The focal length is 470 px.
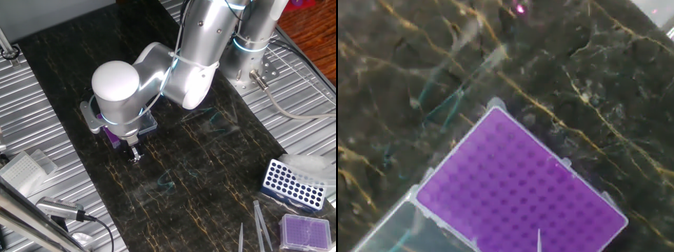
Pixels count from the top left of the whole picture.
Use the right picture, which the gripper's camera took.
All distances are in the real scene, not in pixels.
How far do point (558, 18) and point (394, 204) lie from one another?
0.18 metres

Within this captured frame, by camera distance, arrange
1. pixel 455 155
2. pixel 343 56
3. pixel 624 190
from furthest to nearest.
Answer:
1. pixel 624 190
2. pixel 343 56
3. pixel 455 155

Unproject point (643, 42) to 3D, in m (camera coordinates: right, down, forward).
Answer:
(0.098, -0.060, 0.336)

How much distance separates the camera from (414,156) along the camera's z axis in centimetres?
35.1

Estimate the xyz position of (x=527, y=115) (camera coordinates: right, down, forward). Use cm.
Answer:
(1.5, -0.8, 34.6)

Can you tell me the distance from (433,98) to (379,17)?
6.3cm

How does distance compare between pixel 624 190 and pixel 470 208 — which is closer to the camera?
pixel 470 208

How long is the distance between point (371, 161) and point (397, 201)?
0.113 feet

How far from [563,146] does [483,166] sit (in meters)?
0.07

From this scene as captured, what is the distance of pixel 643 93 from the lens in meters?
0.34

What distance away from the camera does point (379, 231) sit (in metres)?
0.35

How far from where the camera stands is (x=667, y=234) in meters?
0.37

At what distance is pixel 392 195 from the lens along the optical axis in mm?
357

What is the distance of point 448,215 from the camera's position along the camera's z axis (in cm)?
31.4

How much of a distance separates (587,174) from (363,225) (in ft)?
0.56

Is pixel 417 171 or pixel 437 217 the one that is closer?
pixel 437 217

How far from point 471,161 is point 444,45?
8.5 centimetres

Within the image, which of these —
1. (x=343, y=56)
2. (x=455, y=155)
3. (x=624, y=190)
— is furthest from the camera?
(x=624, y=190)

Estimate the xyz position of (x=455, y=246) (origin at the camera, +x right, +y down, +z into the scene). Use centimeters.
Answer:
(-3.8, 9.1, 36.2)

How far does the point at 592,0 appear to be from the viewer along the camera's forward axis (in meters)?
0.33

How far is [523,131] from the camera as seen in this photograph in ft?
0.99

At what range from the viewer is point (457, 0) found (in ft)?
1.08
